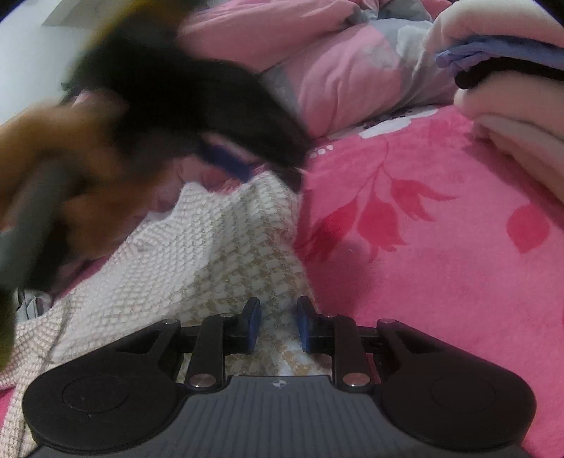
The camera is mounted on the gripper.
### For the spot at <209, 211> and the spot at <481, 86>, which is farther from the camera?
I'd go with the spot at <209, 211>.

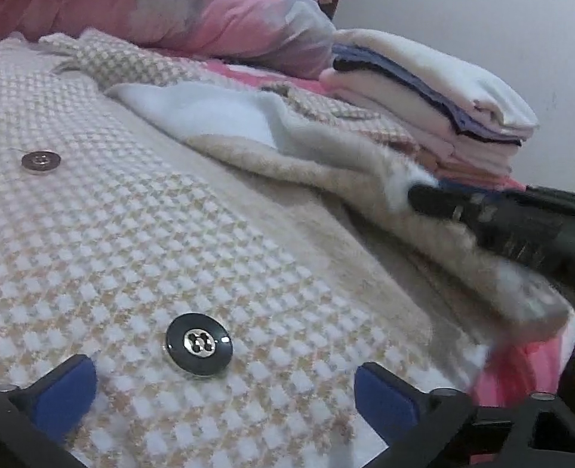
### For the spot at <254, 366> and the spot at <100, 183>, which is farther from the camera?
I'd go with the spot at <100, 183>.

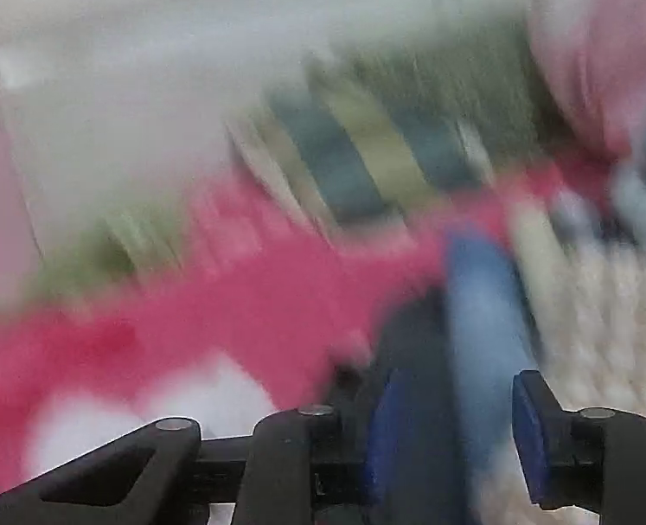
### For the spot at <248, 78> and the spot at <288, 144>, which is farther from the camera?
I'd go with the spot at <248, 78>.

